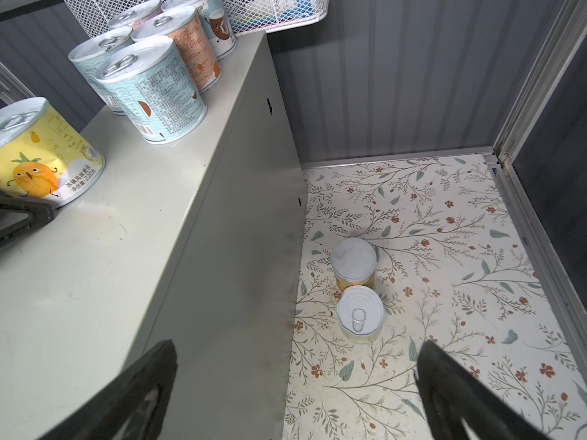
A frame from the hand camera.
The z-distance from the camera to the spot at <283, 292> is 0.416 m.
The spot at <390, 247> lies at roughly 0.507 m from the camera.
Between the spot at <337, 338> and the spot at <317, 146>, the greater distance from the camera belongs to the spot at <317, 146>.
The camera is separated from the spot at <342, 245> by 0.439 m.
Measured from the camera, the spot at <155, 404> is 0.084 m away.
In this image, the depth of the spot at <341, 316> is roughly 0.399 m.
